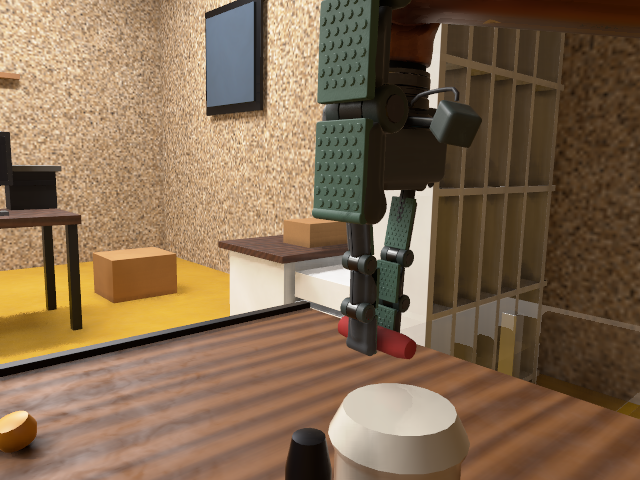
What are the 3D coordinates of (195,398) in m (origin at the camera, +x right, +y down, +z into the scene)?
(-0.159, 0.202, 0.659)

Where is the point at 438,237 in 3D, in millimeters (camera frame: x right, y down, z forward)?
(501, -11, 2185)

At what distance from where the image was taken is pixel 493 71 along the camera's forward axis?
84.44 inches

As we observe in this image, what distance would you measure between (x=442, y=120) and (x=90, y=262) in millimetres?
6038

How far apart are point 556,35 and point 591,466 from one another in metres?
2.499

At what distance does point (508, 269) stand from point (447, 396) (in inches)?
79.17

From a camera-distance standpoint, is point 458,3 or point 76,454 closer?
point 458,3

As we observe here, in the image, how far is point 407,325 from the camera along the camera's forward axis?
2118 mm

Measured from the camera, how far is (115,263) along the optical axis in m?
4.117

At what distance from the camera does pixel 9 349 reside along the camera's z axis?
10.221 feet

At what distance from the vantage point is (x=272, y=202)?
466.0 centimetres

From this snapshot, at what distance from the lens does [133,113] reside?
592.8 cm

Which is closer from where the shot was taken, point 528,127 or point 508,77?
point 508,77

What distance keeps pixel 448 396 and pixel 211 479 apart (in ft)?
1.087

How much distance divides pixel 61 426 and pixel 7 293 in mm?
4482

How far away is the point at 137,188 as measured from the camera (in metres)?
6.067

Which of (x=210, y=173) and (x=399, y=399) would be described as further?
(x=210, y=173)

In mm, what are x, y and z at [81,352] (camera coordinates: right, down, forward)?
(-359, 169, 778)

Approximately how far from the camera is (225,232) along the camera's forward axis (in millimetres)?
5304

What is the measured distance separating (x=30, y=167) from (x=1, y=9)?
95.41 inches

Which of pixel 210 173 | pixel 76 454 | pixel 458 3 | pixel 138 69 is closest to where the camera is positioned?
pixel 458 3

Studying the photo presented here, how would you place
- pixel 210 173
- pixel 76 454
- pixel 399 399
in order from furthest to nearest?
pixel 210 173, pixel 76 454, pixel 399 399

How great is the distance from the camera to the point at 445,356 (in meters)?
0.822
